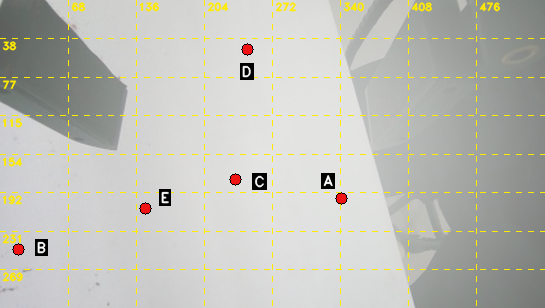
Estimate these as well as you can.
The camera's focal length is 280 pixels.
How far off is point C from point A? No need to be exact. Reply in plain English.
About 7 centimeters.
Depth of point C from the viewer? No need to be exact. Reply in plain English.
Depth: 18 centimeters.
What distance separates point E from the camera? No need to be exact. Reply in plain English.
17 centimeters.
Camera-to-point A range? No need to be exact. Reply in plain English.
Its depth is about 18 centimeters.
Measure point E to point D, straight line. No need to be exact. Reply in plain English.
Close to 12 centimeters.
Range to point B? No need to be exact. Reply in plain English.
Maybe 17 centimeters.
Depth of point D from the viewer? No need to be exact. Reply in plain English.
Looks like 19 centimeters.
